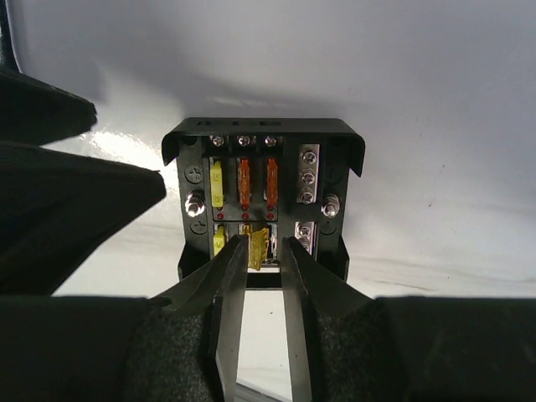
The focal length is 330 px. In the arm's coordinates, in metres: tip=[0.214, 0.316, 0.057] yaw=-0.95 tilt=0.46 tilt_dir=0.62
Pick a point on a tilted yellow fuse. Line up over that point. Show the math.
Tilted yellow fuse: at (259, 248)
Going straight down, the gripper lands at: (259, 227)
Offset right in the picture: about 0.000 m
Offset up in the picture: about -0.010 m
Picture right, in the arm's axes = (cos(yaw), sin(yaw)) = (cos(-0.95), sin(-0.95)) = (0.582, -0.813)
Picture up, in the arm's axes = (-sin(yaw), cos(yaw)) = (0.813, 0.582)
Move = offset right * picture right + offset up * picture up = 0.000 * (0.582, -0.813) + (-0.010) * (0.813, 0.582) = (-0.008, -0.006) m
New position = tip + move = (0.214, 0.316) + (-0.008, -0.006) = (0.206, 0.310) m
Distance to move = sqrt((-0.008)^2 + (-0.006)^2) = 0.010 m
Lined up before moving (within 0.02 m)? 0.010 < 0.02, so yes
